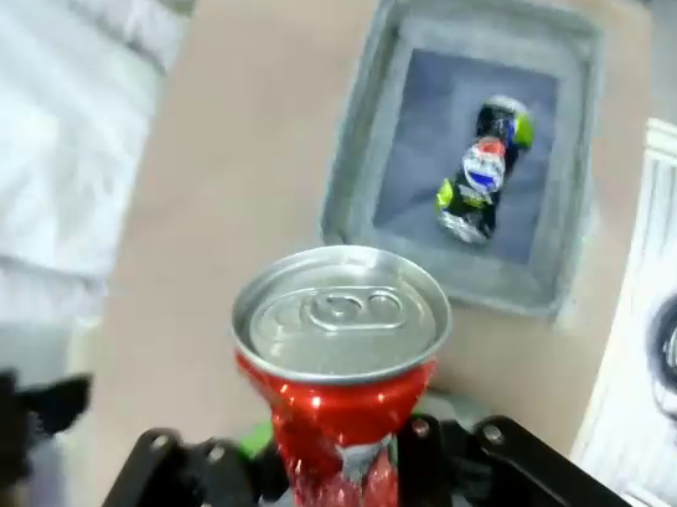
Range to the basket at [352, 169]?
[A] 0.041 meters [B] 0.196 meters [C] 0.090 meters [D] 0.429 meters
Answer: D
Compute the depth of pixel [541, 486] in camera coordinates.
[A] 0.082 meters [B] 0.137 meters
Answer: A
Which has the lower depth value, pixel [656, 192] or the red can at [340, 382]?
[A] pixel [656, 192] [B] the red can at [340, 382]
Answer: B
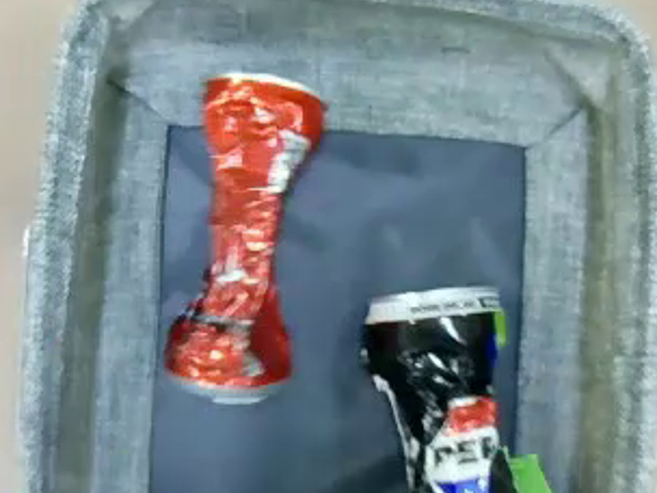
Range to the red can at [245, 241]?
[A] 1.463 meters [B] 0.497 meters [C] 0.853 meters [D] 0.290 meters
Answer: D
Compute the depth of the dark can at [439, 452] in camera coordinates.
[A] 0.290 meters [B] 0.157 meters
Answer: A
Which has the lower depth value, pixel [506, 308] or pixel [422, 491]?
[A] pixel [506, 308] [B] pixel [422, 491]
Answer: B
